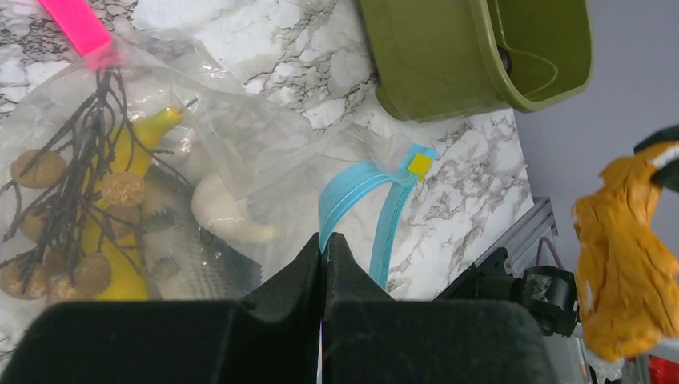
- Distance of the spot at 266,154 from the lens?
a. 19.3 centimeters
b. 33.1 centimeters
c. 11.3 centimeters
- b. 33.1 centimeters
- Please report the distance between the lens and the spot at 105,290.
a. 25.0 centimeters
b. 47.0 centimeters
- a. 25.0 centimeters
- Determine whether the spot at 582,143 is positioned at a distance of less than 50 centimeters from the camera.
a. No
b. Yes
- a. No
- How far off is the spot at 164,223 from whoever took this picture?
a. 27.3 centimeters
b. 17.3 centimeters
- a. 27.3 centimeters
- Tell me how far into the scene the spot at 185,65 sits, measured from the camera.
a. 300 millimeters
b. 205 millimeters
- a. 300 millimeters
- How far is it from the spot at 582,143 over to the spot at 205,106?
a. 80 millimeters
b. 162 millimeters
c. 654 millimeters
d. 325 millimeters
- c. 654 millimeters
